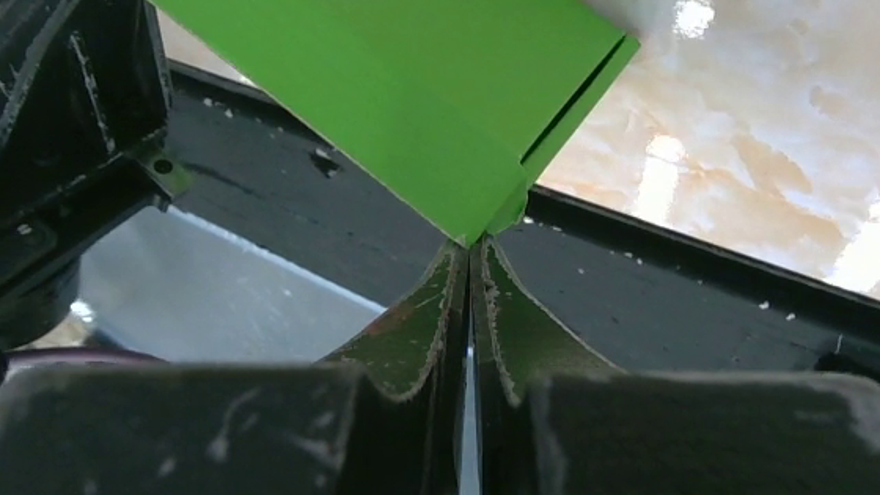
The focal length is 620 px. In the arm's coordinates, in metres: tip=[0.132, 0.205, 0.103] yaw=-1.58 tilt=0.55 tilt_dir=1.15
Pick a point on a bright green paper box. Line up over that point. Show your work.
Bright green paper box: pixel (381, 13)
Going straight down, the gripper lands at: (609, 72)
Gap right in the image ≈ -0.038 m
Gap up in the image ≈ 0.042 m
Image right, in the arm's axes = (cos(yaw), sin(yaw)) = (cos(-1.58), sin(-1.58)) = (-0.009, -1.000)
Image up, in the arm's axes = (-sin(yaw), cos(yaw)) = (1.000, -0.009)
Move = gap right × image right + gap up × image up = -0.038 × (-0.009, -1.000) + 0.042 × (1.000, -0.009) = (0.042, 0.038) m
New position = tip + move = (0.132, 0.205) + (0.042, 0.038) = (0.174, 0.243) m
Distance to move = √(0.042² + 0.038²) = 0.057 m
Lined up before moving (within 0.02 m)? 0.057 ≥ 0.02, so no
